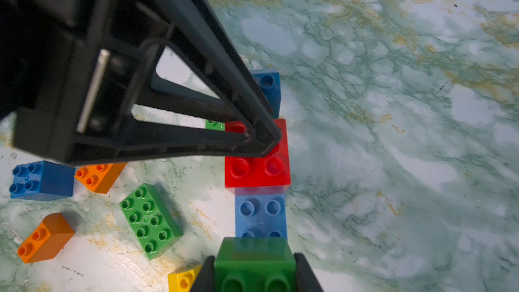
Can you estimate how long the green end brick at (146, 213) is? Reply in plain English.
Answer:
Best guess, 0.062 metres.
